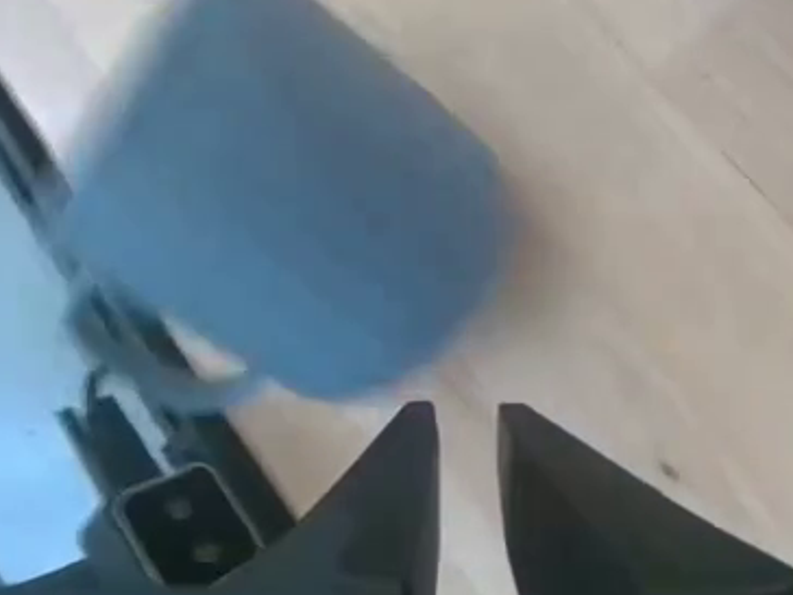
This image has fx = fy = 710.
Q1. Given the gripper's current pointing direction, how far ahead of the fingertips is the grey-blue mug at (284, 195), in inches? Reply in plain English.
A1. The approach-axis offset between the TCP and the grey-blue mug at (284, 195) is 1.9 inches.

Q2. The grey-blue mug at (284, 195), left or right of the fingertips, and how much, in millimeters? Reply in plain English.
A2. Lining my fingers up with the grey-blue mug at (284, 195) takes a sideways move of 35 millimeters left.

